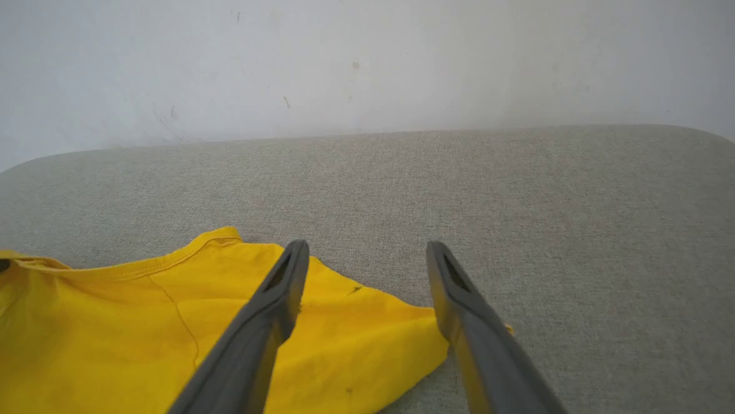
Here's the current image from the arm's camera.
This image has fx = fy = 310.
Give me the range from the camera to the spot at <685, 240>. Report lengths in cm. 20.6 cm
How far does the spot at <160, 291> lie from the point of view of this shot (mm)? 205 mm
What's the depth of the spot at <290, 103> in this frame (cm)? 50.2 cm
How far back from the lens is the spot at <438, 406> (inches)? 6.0 in
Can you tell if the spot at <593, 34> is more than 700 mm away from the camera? no
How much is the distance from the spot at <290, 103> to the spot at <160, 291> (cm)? 37.3 cm
